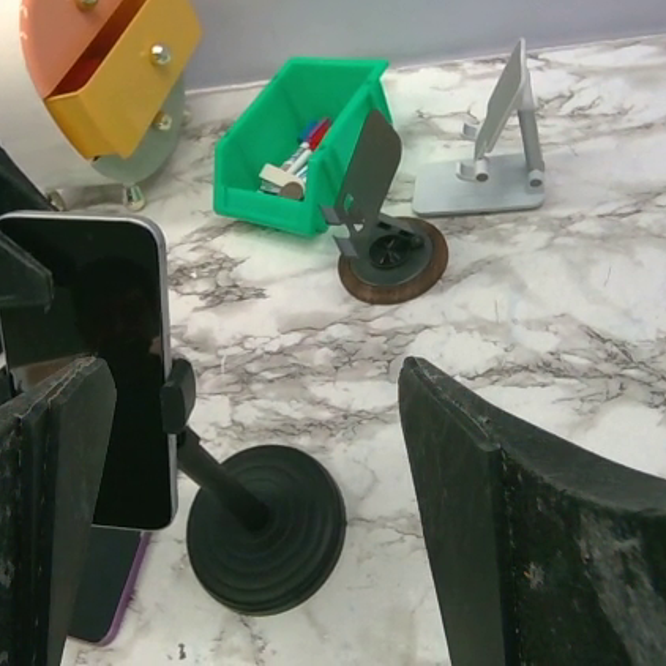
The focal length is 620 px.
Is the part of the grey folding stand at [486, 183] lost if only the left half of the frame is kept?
yes
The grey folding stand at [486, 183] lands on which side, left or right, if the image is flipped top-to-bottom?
right
